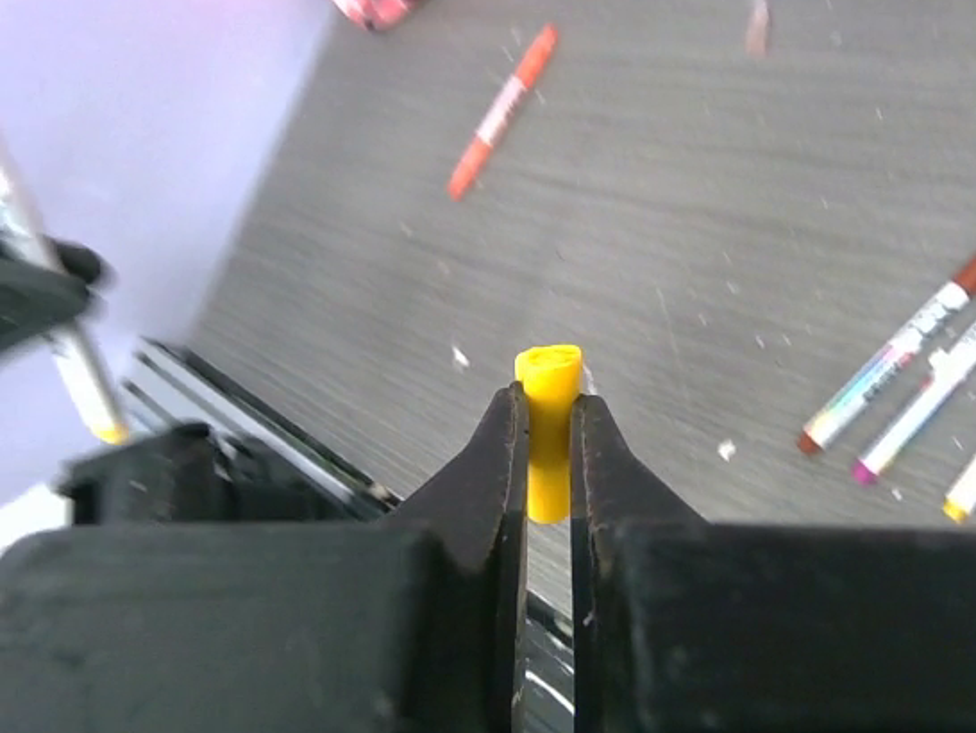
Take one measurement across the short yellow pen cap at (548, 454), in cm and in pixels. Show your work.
True size ≈ 3.8 cm
Endpoints: (548, 345), (548, 522)
Size in the image = 522 − 345 = 177 px
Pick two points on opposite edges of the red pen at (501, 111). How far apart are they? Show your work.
True size ≈ 13.9 cm
Endpoints: (451, 193), (555, 27)
Size in the image = √((555 − 451)² + (193 − 27)²) = 196 px
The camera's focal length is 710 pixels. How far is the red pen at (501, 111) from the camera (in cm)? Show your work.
Depth = focal length × true size / size in the image = 710 × 13.9 / 196 = 50.4 cm
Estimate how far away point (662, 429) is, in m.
0.372
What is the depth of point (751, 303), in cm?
36.5
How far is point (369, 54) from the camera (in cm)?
61.1
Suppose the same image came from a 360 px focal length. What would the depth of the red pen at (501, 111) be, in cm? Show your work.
Depth = focal length × true size / size in the image = 360 × 13.9 / 196 = 25.5 cm
